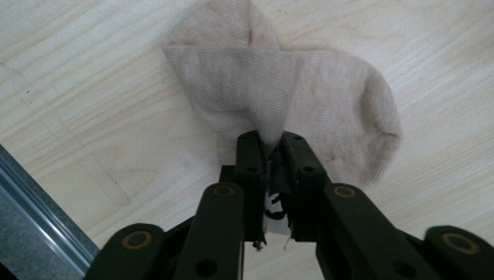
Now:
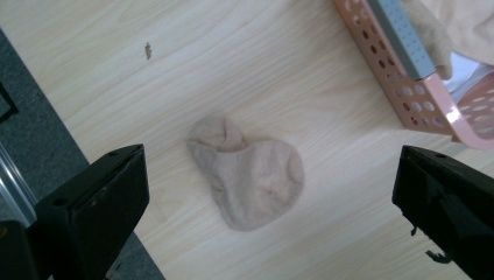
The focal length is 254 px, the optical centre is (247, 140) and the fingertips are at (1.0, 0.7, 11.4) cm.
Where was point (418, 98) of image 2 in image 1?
out of view
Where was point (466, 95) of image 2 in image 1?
out of view
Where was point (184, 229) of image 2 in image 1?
[164, 215]
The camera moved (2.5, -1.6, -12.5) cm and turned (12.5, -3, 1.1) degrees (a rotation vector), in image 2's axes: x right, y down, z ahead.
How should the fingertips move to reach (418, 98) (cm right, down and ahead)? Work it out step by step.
In image 1: out of view, so can't triangulate
Depth by eye ≈ 20.5 cm
Right of the camera ≈ 14.0 cm
Down from the camera ≈ -3.4 cm
From the fingertips = (right, down, depth) - fingertips = (14.0, -3.4, 20.5) - (1.0, 0.7, 11.4) = (13.0, -4.1, 9.1) cm
Between the fingers? no
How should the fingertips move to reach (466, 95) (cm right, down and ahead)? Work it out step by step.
In image 1: out of view, so can't triangulate
Depth by eye ≈ 24.1 cm
Right of the camera ≈ 21.1 cm
Down from the camera ≈ -4.3 cm
From the fingertips = (right, down, depth) - fingertips = (21.1, -4.3, 24.1) - (1.0, 0.7, 11.4) = (20.1, -5.0, 12.7) cm
Between the fingers? no
